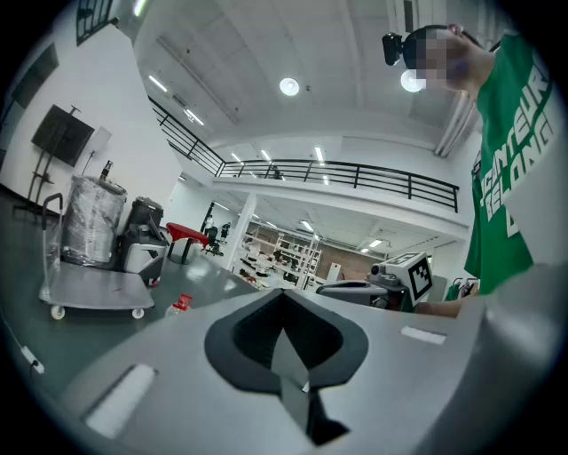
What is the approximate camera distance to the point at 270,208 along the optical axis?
595.7cm

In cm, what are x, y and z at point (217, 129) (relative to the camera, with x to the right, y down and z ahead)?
(-359.1, -537.6, 607.9)

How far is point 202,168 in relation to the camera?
4.43 meters

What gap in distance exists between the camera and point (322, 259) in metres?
7.15

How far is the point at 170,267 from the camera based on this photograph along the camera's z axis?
215.8cm

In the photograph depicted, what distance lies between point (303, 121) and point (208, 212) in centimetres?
615.0

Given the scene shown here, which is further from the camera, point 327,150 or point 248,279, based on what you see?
point 327,150

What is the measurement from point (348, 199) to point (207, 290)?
3.32 meters

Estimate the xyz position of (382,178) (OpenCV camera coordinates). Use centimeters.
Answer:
(251.4, -120.9, 281.7)

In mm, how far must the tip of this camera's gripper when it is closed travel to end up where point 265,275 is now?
3405

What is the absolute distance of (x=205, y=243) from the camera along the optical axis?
2.85m

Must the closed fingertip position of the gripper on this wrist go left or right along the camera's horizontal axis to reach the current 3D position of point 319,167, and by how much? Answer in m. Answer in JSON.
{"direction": "right", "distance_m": 1.018}

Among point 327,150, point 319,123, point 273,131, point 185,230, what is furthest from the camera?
point 327,150

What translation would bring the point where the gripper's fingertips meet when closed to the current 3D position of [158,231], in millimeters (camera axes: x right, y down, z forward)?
(-1659, 16, 1301)

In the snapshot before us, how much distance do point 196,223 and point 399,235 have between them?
8.38m

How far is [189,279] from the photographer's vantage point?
6.884ft

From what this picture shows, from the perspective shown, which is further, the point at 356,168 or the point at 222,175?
the point at 222,175

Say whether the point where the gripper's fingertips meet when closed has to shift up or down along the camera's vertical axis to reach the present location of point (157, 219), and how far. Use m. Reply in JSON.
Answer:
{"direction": "up", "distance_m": 0.165}

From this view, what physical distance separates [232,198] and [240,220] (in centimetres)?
326.3

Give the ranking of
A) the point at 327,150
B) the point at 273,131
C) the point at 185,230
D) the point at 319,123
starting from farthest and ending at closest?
the point at 327,150 > the point at 273,131 > the point at 319,123 > the point at 185,230

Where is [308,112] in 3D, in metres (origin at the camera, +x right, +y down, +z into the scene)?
(0.886, -3.939, 3.792)

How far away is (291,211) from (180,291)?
4.50m

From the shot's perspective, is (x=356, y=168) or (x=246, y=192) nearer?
(x=356, y=168)

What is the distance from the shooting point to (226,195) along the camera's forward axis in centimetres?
637.9

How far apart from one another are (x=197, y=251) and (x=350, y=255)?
704.9 centimetres

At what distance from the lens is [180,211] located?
5157mm

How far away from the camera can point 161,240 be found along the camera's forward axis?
1.41m
